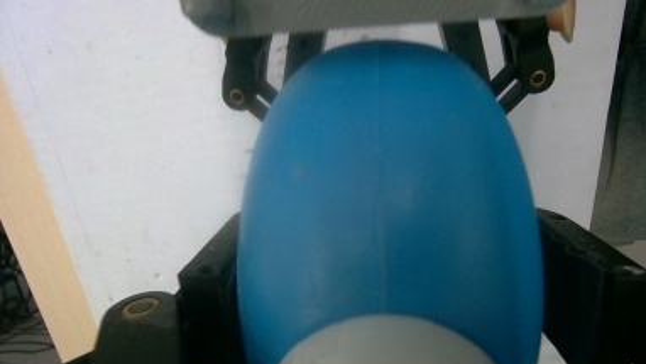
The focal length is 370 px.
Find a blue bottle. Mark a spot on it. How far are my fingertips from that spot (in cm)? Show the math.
Where the fingertips would meet: pixel (390, 228), depth: about 11.4 cm
Blue bottle: pixel (389, 212), depth: about 5.8 cm
Forward = object depth - fingertip depth = 5.8 - 11.4 = -5.6 cm
Right of the fingertips: about -0.5 cm
Down from the fingertips: about -0.6 cm
Distance = sqrt(forward^2 + right^2 + down^2) = sqrt((-5.6)^2 + (-0.5)^2 + (-0.6)^2) = 5.7 cm
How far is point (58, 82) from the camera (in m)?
0.317
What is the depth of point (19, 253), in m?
0.412
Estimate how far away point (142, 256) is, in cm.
37.1
